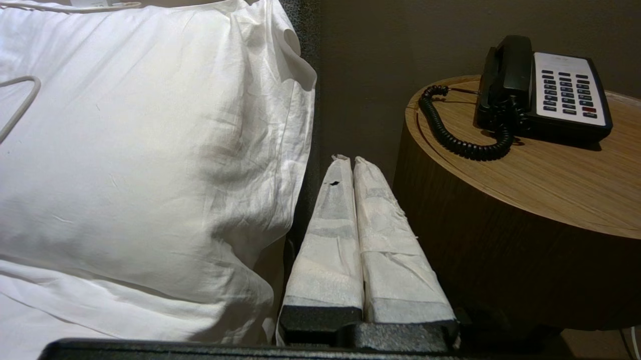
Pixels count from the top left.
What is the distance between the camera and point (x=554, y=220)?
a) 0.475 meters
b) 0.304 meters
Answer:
b
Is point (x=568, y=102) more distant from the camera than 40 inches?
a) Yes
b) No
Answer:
b
